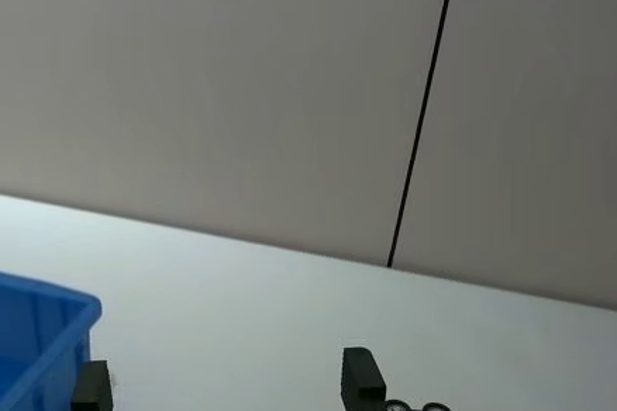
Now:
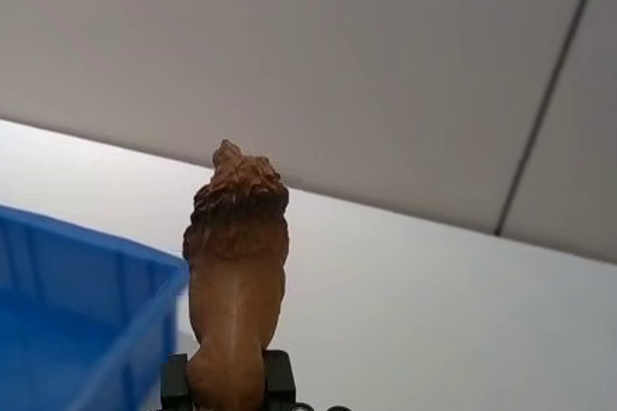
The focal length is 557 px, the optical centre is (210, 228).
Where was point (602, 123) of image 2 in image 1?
[459, 164]
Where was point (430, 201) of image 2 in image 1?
[327, 239]
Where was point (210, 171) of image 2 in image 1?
[127, 220]
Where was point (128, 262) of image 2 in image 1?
[43, 301]
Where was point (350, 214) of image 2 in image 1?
[256, 254]
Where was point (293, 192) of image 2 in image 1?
[204, 237]
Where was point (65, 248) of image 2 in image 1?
out of view
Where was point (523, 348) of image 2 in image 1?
[406, 362]
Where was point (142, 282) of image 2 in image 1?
[56, 319]
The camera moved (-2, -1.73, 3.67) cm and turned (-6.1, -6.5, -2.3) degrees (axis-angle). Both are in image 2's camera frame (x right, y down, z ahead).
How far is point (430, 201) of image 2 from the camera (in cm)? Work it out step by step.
Same point in image 1: (327, 239)
Lens distortion: small
With the camera's turn undone = (327, 239) rotated by (6.1, 6.5, 2.3) degrees = (396, 185)
Shift in x = 396 - 430 = -34 px
Pixels from centre = 396 - 210 = 186 px
Depth = (focal length * move right - pixels from centre * move ahead) / shift = (557 * (-2) - 186 * 3.67) / (-34) = (-1114 - 682.62) / (-34) = -1796.62 / (-34) = 52.8 cm
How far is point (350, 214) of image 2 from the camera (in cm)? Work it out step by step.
Same point in image 1: (256, 254)
Lens distortion: small
With the camera's turn undone = (256, 254) rotated by (6.1, 6.5, 2.3) degrees = (321, 198)
Shift in x = 321 - 350 = -29 px
Pixels from centre = 321 - 210 = 111 px
Depth = (focal length * move right - pixels from centre * move ahead) / shift = (557 * (-2) - 111 * 3.67) / (-29) = (-1114 - 407.37) / (-29) = -1521.37 / (-29) = 52.5 cm
